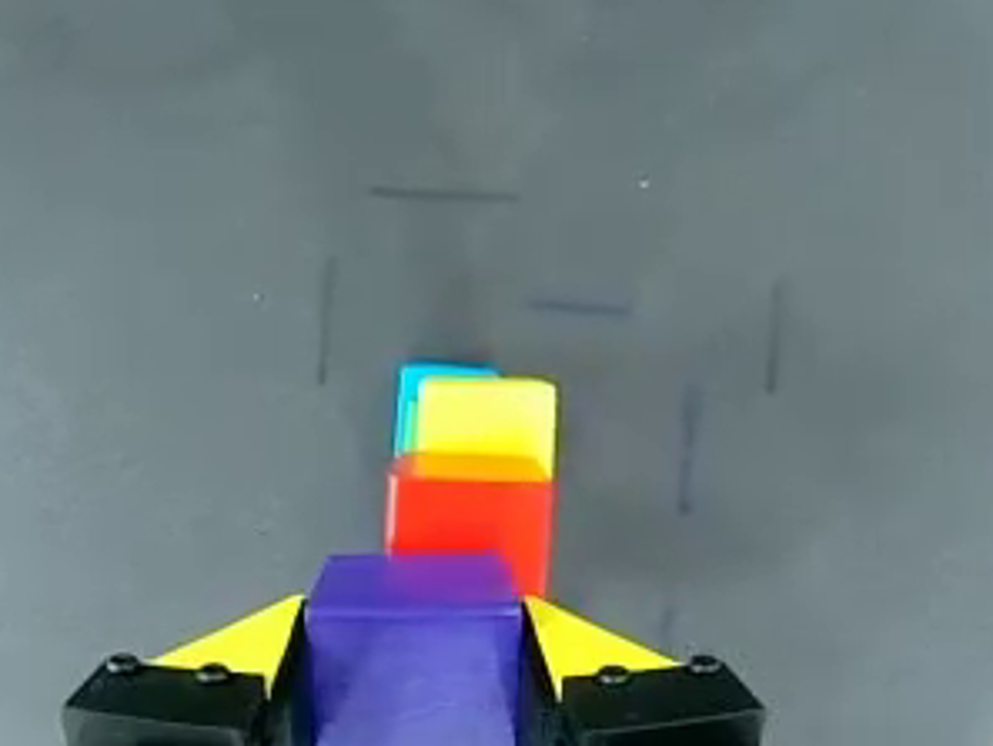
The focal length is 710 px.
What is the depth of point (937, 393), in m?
0.230
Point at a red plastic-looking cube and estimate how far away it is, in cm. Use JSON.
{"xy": [453, 506], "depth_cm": 13.0}
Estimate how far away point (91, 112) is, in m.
0.244
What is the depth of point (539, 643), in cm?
9.4
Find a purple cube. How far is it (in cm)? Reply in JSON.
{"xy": [412, 633], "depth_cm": 9.8}
